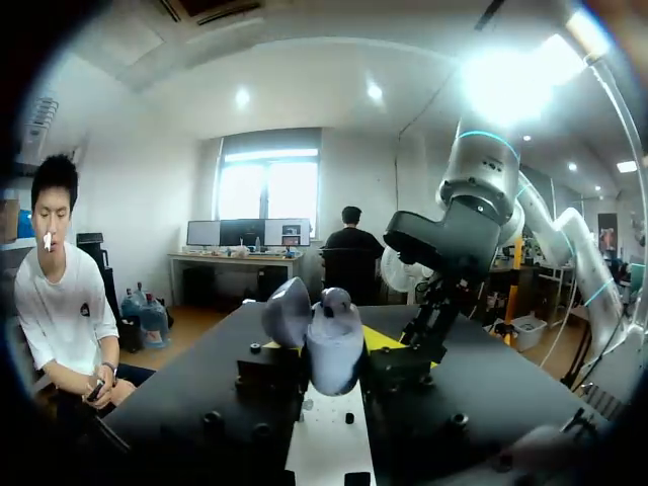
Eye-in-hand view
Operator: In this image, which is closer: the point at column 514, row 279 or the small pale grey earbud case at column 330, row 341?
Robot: The small pale grey earbud case at column 330, row 341
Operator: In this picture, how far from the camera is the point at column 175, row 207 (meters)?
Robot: About 2.27 meters
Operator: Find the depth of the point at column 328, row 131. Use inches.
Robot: About 109 inches
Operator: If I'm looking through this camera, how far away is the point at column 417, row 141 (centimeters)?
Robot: About 273 centimeters
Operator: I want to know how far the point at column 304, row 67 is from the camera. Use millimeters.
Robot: About 1517 millimeters
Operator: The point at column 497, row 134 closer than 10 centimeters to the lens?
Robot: No
